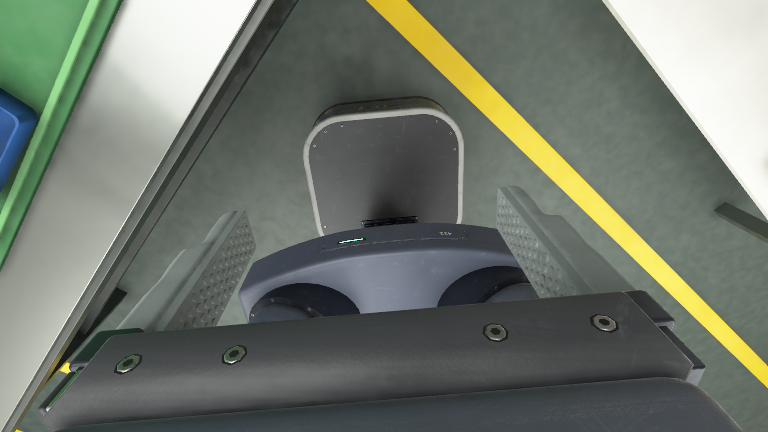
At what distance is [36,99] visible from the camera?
39.1 centimetres

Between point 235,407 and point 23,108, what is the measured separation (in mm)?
503

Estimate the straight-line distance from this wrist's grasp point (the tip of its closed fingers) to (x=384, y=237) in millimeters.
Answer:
363

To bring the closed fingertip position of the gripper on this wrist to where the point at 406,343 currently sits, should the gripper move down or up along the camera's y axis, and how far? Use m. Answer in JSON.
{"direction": "down", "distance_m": 0.023}

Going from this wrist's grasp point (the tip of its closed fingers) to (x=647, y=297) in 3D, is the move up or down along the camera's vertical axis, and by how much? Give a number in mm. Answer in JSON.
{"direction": "down", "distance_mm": 19}

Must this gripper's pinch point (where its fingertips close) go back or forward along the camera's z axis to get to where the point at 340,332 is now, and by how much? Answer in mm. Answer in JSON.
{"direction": "back", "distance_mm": 91}

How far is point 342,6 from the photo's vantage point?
1101mm

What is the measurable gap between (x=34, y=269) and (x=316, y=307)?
0.401 m

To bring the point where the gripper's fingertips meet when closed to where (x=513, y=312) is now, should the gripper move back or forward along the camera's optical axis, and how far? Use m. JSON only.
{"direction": "back", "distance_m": 0.090}

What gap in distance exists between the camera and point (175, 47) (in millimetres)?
380

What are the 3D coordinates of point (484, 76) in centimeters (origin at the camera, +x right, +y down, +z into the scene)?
(33.7, -46.7, 121.0)

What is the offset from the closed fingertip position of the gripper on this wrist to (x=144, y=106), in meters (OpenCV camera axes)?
(-0.265, -0.124, 0.243)

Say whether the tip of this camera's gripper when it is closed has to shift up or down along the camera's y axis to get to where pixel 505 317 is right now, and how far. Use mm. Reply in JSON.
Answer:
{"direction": "down", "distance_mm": 19}

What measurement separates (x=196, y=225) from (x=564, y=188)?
1.457 m

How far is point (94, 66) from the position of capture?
1.267ft

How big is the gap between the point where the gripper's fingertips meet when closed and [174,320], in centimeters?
8.7

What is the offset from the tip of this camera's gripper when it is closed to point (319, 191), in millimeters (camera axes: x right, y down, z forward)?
(-194, -76, 949)

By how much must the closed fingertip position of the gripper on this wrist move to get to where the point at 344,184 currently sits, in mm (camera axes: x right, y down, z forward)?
(-116, -97, 941)

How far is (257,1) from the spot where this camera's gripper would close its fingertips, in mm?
321

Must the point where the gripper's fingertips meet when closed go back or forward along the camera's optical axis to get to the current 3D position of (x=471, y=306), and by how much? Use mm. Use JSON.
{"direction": "back", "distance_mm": 88}
